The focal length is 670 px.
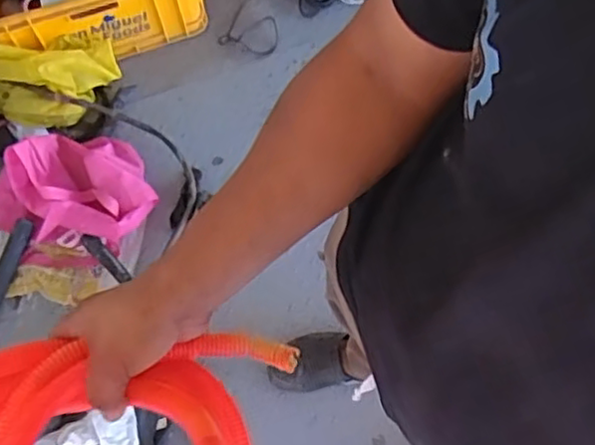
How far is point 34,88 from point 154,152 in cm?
29.5

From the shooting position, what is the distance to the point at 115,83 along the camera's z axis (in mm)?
1549

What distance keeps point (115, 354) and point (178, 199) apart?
999mm

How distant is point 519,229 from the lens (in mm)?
276

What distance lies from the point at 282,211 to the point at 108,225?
1.002 metres

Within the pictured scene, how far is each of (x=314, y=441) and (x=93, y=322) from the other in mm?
959

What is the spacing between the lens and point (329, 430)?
1.364m

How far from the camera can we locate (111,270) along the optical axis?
141.0 cm

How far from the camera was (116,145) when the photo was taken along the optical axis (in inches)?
58.31

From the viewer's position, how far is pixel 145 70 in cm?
158.4

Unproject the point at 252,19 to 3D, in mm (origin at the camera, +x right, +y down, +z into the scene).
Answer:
(-107, -486, 1583)

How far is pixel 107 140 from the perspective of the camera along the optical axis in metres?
1.486

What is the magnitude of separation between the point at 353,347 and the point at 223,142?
21.81 inches

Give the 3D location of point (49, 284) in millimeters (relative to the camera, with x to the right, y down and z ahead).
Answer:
(-518, 128, 1411)

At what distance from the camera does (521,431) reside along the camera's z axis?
13.53 inches

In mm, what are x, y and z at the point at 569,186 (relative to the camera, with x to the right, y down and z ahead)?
(100, -13, 246)

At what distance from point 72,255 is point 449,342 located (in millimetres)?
1228

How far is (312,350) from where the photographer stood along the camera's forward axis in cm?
133.2
